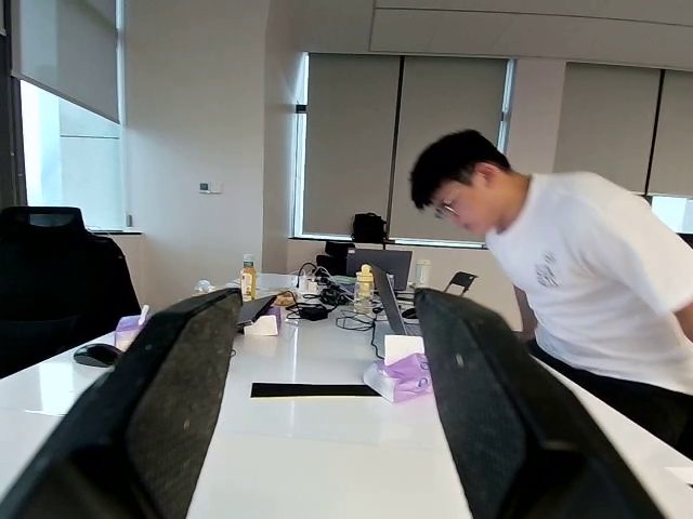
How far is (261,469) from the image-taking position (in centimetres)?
42.3

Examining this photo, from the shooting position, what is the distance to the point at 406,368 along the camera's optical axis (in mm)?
631

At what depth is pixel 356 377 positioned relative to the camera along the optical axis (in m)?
0.700

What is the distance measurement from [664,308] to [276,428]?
70.7 centimetres

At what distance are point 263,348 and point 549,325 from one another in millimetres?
741

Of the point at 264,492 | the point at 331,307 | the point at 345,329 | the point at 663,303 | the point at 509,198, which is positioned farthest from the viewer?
the point at 331,307

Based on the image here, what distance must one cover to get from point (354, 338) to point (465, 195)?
0.480 m

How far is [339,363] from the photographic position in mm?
766

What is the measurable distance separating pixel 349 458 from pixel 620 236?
2.054ft

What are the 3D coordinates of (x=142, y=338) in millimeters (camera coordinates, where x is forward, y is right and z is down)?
(67, -39, 12)

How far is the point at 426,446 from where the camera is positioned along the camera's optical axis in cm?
48.9

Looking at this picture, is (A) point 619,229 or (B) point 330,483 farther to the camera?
(A) point 619,229

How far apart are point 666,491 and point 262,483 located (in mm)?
518

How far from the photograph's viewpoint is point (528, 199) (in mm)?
744

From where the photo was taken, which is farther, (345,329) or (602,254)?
(345,329)

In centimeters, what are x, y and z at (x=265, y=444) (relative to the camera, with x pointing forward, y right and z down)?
(47.2, -10.1, 23.8)

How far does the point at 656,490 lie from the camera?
16.33 inches

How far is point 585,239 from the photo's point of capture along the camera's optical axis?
2.161 ft

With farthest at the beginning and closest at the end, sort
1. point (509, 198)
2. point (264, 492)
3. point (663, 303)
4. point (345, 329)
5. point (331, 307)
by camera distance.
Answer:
point (331, 307) → point (345, 329) → point (509, 198) → point (663, 303) → point (264, 492)

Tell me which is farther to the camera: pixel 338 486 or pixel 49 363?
pixel 49 363

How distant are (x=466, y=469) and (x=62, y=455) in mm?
75

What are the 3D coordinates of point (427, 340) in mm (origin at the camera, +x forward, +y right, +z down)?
(94, 26, 18)

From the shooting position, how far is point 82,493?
0.164 feet
